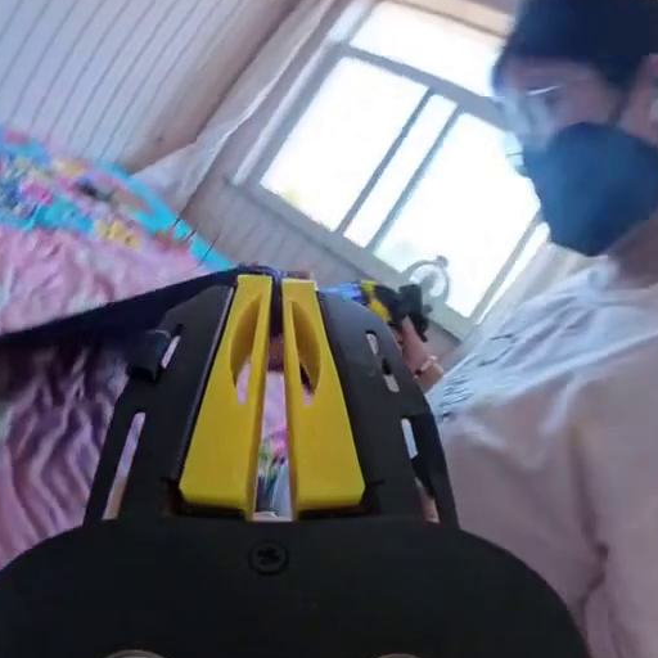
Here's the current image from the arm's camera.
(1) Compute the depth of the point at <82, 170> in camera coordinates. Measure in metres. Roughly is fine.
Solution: 1.58 metres
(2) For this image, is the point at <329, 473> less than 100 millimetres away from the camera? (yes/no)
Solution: yes
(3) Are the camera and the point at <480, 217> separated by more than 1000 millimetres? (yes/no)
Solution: yes
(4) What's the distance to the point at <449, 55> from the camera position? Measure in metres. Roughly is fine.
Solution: 2.17 metres
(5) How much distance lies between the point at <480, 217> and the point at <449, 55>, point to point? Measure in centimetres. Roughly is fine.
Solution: 131 centimetres
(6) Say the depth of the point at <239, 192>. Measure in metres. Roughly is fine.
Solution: 2.50 metres
